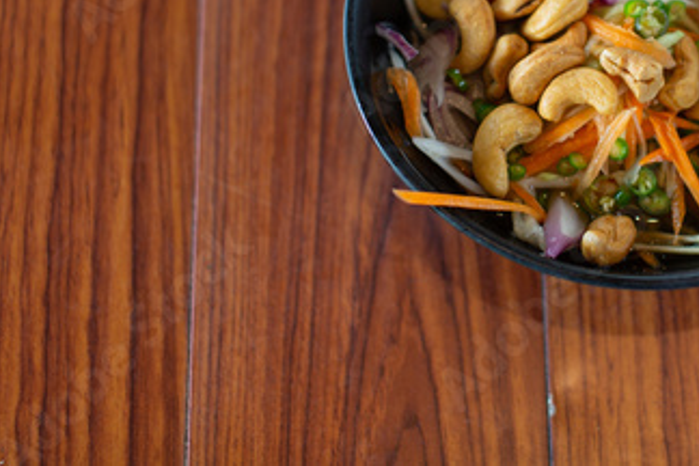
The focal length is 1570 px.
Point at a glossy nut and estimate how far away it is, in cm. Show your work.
Pixel: (501, 143)
Edges: (482, 186), (518, 104)
Size in pixels = √((518 - 482)² + (186 - 104)²) = 90 px
Physical size ≈ 2.7 cm
Depth = focal length · physical size / size in pixels = 1570 · 2.7 / 90 = 47.1 cm
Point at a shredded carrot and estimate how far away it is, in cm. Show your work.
Pixel: (460, 201)
Edges: (393, 193), (533, 210)
Size in pixels = √((533 - 393)² + (210 - 193)²) = 141 px
Physical size ≈ 4.2 cm
Depth = focal length · physical size / size in pixels = 1570 · 4.2 / 141 = 46.8 cm
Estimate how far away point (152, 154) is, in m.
0.53
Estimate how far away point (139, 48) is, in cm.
53.6
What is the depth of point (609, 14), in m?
0.50
